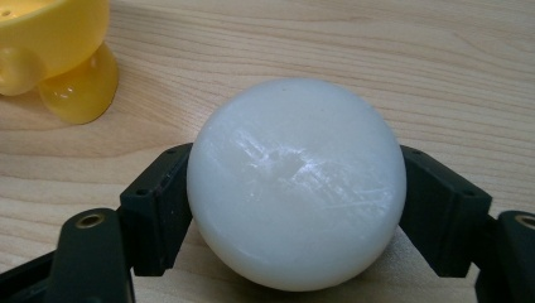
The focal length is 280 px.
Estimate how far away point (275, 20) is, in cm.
15.5
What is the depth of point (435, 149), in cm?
11.8
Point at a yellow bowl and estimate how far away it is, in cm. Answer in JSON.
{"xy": [56, 57], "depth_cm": 9.5}
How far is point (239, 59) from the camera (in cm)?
14.4
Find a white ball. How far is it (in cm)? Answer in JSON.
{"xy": [295, 169], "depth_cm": 7.0}
